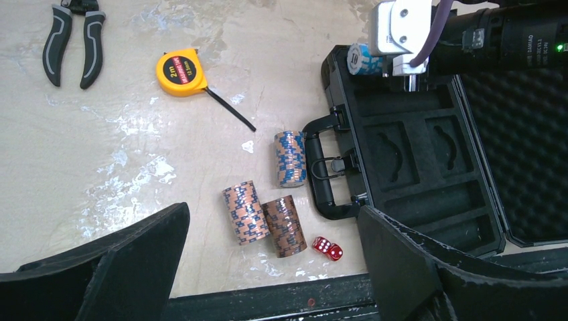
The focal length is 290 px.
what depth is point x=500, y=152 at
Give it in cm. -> The camera is 44.0 cm from point x=500, y=152.
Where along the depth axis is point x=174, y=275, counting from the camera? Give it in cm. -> Point x=174, y=275 sits about 12.9 cm away.
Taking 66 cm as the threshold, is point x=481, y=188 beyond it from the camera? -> Nope.
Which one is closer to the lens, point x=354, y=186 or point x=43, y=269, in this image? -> Point x=43, y=269 is in front.
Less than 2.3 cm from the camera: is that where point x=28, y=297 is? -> Nope.
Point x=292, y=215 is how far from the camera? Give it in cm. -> Depth: 34.8 cm.
